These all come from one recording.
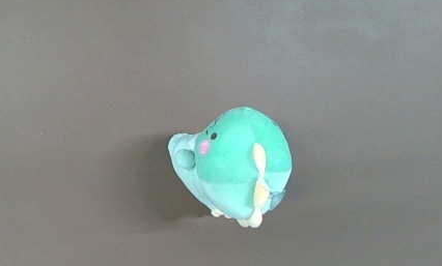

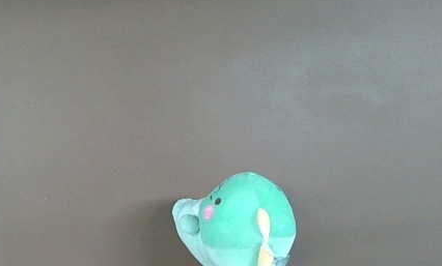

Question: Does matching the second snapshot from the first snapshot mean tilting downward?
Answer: no

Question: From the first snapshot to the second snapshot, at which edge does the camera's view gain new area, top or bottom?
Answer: top

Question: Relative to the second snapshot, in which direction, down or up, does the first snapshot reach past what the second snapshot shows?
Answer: down

